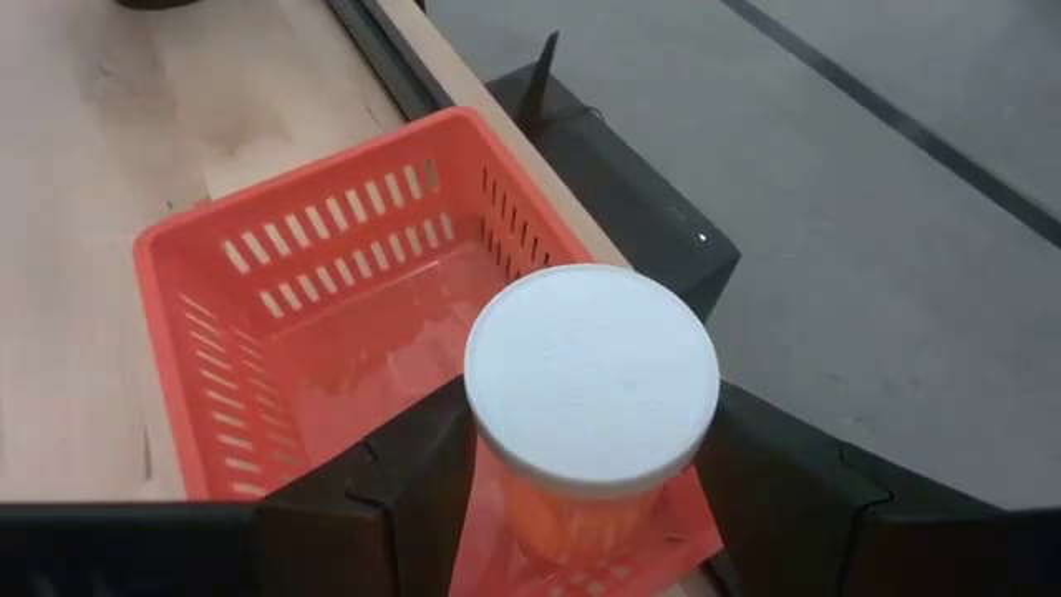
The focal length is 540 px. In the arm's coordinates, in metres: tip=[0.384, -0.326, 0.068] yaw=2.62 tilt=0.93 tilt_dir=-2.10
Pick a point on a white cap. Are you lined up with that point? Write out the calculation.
White cap: at (591, 364)
Going straight down, the gripper lands at: (584, 393)
Gap right in the picture ≈ -0.001 m
Gap up in the picture ≈ -0.003 m
Picture right, in the arm's axes = (cos(yaw), sin(yaw)) = (cos(2.62), sin(2.62)) = (-0.867, 0.498)
Picture up, in the arm's axes = (-sin(yaw), cos(yaw)) = (-0.498, -0.867)
Move = gap right × picture right + gap up × picture up = -0.001 × (-0.867, 0.498) + (-0.003) × (-0.498, -0.867) = (0.002, 0.002) m
Target = tip + move = (0.384, -0.326) + (0.002, 0.002) = (0.386, -0.324) m
Distance to move = √(0.002² + 0.002²) = 0.003 m
Lined up (within 0.02 m)? 0.003 < 0.02, so yes
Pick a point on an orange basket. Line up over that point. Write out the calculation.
Orange basket: at (322, 281)
Going straight down, the gripper lands at: (584, 393)
Gap right in the picture ≈ -0.085 m
Gap up in the picture ≈ 0.068 m
Picture right, in the arm's axes = (cos(yaw), sin(yaw)) = (cos(2.62), sin(2.62)) = (-0.867, 0.498)
Picture up, in the arm's axes = (-sin(yaw), cos(yaw)) = (-0.498, -0.867)
Move = gap right × picture right + gap up × picture up = -0.085 × (-0.867, 0.498) + 0.068 × (-0.498, -0.867) = (0.040, -0.101) m
Target = tip + move = (0.384, -0.326) + (0.040, -0.101) = (0.424, -0.427) m
Distance to move = √(0.040² + (-0.101)²) = 0.109 m
Lined up already (within 0.02 m)? 0.109 ≥ 0.02, so no
